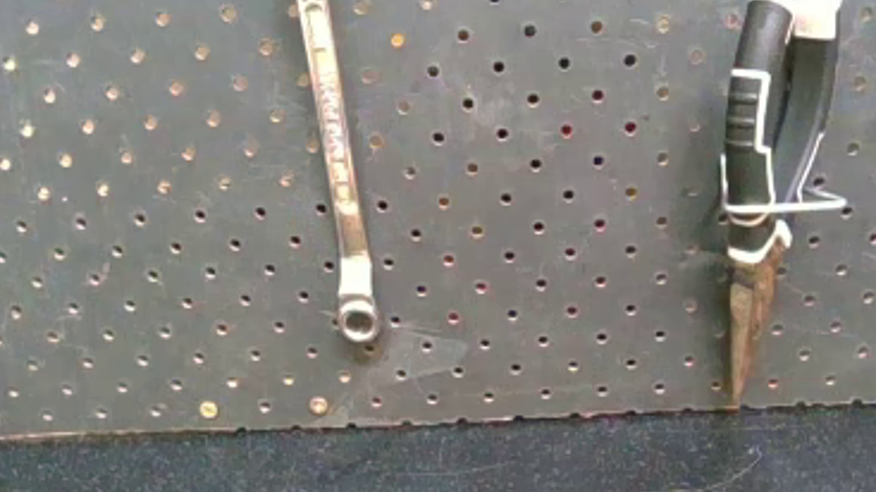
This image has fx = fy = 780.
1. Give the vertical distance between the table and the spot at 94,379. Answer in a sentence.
Its height is 0.031 m.
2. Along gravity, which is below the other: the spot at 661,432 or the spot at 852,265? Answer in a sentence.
It's the spot at 661,432.
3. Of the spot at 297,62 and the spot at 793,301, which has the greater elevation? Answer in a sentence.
It's the spot at 297,62.
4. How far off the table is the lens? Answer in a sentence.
It's 0.228 m up.
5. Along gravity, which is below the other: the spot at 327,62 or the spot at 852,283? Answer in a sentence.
The spot at 852,283 is lower.
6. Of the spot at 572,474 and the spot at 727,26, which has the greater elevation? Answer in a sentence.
It's the spot at 727,26.
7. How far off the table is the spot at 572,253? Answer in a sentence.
Its height is 0.078 m.
